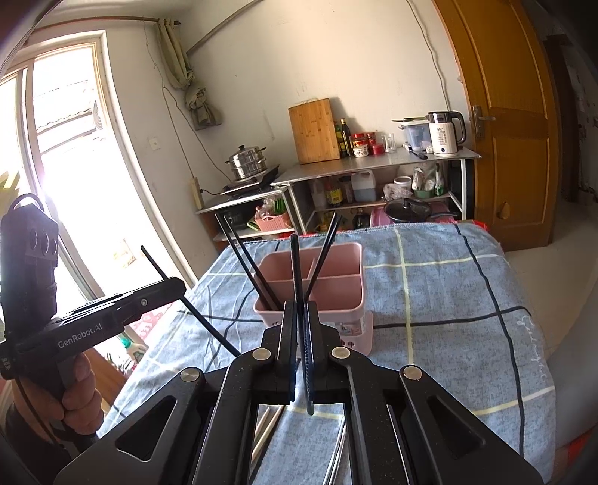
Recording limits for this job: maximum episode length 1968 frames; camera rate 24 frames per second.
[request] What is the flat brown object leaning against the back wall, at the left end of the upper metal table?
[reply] A wooden cutting board
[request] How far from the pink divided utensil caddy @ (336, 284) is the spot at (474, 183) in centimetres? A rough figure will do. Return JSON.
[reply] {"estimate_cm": 132}
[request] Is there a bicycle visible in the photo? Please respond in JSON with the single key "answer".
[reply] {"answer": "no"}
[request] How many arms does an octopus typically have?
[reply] An octopus typically has eight arms.
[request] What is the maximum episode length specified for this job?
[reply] 1968 frames
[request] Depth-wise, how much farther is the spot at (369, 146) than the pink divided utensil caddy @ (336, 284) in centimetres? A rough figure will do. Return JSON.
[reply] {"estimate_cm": 107}
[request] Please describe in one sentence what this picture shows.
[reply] A hand-held gripper reaches toward a pink container holding black chopsticks on a table with a blue checked cloth, with cookware and bottles on metal shelving behind it.
